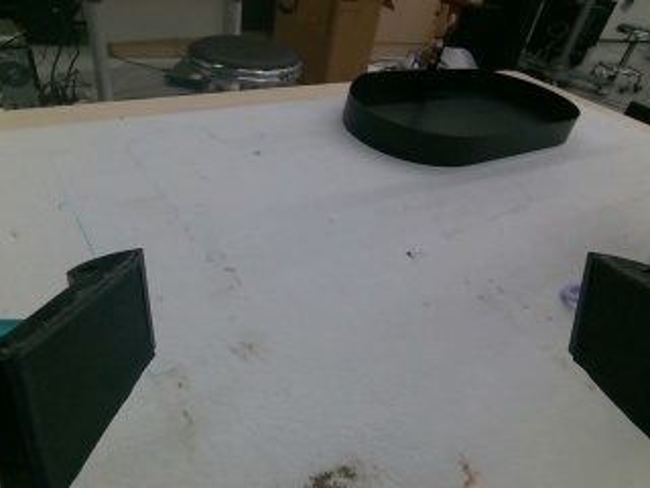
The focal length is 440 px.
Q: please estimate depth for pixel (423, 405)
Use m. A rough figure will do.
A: The depth is 0.20 m.
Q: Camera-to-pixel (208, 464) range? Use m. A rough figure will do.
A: Approximately 0.16 m.
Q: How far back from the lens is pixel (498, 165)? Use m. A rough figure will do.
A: Around 0.43 m.
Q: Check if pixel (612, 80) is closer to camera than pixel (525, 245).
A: nope
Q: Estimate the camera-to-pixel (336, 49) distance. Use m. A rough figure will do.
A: Depth: 1.83 m.
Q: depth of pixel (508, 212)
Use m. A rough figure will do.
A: It's roughly 0.36 m from the lens.
